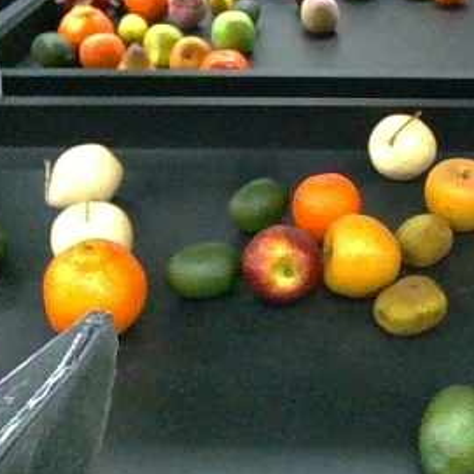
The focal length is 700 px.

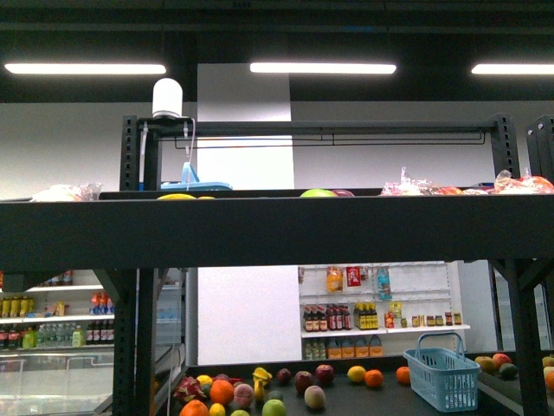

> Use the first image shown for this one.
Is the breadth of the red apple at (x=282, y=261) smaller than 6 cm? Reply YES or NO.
NO
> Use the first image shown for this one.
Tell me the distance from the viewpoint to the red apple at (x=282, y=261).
68.9 cm
